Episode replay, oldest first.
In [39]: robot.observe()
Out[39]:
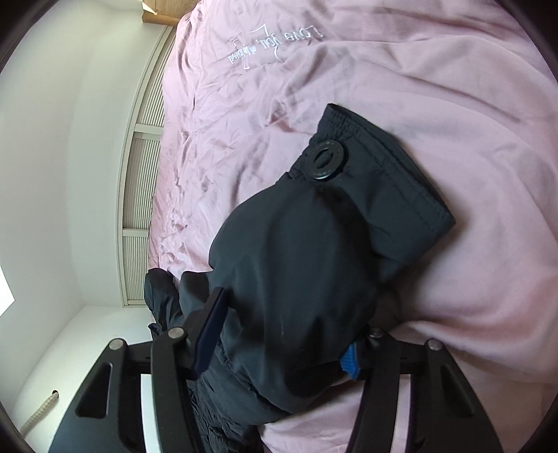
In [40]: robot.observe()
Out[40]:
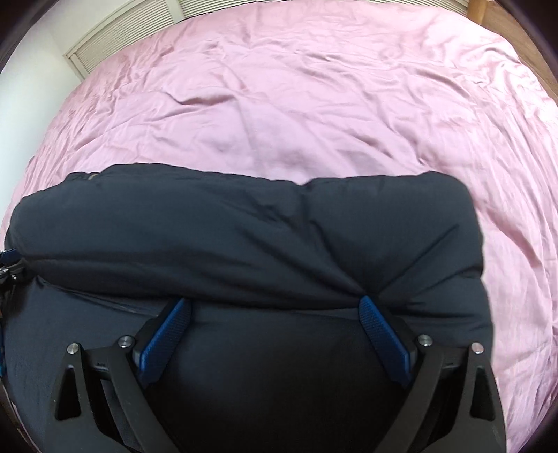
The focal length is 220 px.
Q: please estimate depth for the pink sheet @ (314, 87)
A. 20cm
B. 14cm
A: A. 20cm
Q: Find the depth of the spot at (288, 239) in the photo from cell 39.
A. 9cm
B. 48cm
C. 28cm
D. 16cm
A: A. 9cm
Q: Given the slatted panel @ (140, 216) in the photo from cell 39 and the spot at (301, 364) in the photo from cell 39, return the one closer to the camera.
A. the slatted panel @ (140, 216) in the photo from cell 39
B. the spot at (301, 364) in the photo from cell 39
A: B. the spot at (301, 364) in the photo from cell 39
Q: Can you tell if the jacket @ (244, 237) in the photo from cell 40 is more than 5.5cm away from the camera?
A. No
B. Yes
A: B. Yes
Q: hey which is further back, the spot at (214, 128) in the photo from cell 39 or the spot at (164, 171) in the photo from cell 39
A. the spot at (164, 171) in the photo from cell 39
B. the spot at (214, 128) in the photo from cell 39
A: A. the spot at (164, 171) in the photo from cell 39
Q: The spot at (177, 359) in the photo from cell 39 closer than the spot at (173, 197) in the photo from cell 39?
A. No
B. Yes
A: B. Yes
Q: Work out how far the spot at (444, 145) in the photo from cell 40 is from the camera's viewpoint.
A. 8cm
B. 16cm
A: B. 16cm
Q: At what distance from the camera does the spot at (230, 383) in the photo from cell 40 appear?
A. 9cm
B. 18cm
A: A. 9cm
